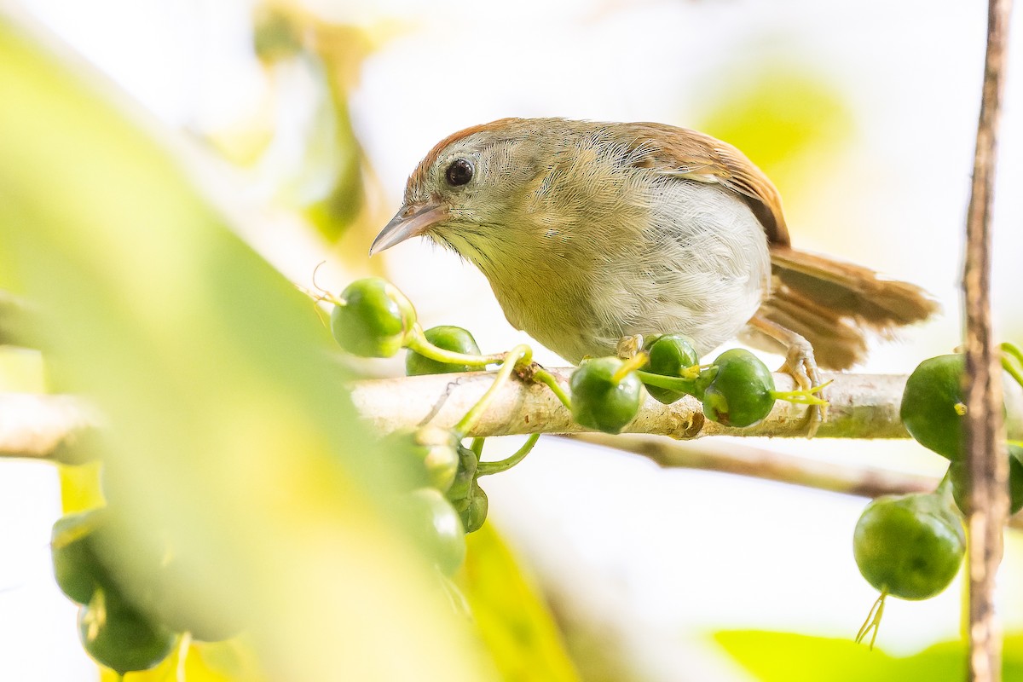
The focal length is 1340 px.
Please identify which of the small brown bird at (639, 241) and the point at (138, 263) is nearest the camera.
point at (138, 263)
Relative to the camera, is the point at (180, 510) farther off than the point at (850, 299)?
No.
Tell me how far into the scene the point at (813, 320) sits, measured from the camera. Use cm. Digits only.
31.1
